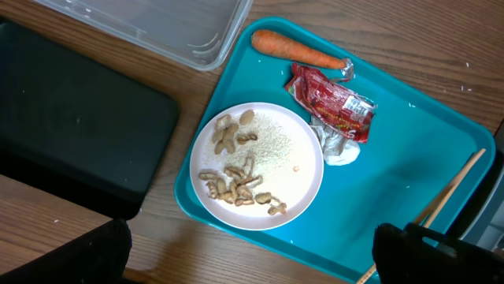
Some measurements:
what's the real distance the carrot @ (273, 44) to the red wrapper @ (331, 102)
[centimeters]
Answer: Around 10.9 cm.
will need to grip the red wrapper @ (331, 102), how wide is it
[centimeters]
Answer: Around 5.4 cm.
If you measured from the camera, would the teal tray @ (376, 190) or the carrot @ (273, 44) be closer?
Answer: The carrot.
